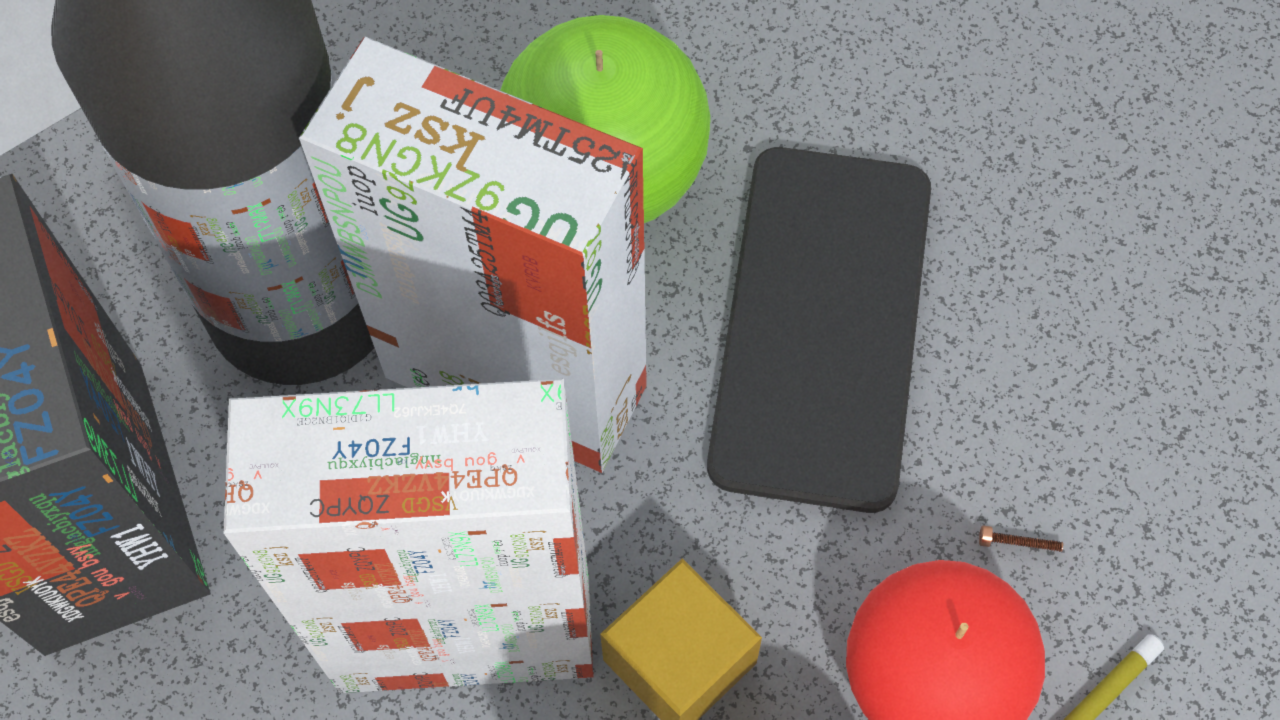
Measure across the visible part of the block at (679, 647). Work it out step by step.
Actual size ≈ 4.4 cm
Endpoints: (634, 691), (726, 602)
Size in the image = √((726 - 634)² + (691 - 602)²) = 128 px
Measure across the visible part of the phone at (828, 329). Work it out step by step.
Actual size ≈ 7.1 cm
Endpoints: (730, 314), (914, 342)
Size in the image = √((914 - 730)² + (342 - 314)²) = 186 px
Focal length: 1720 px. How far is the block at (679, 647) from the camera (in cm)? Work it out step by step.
Depth = focal length · actual size / size in the image = 1720 · 4.4 / 128 = 59.1 cm
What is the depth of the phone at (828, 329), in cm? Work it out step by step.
Depth = focal length · actual size / size in the image = 1720 · 7.1 / 186 = 65.7 cm
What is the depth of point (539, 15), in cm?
72.9
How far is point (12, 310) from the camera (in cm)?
51.1
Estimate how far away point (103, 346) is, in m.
0.586
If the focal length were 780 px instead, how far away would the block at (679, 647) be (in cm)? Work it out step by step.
Depth = focal length · actual size / size in the image = 780 · 4.4 / 128 = 26.8 cm
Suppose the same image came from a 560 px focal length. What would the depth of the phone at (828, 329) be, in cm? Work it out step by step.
Depth = focal length · actual size / size in the image = 560 · 7.1 / 186 = 21.4 cm
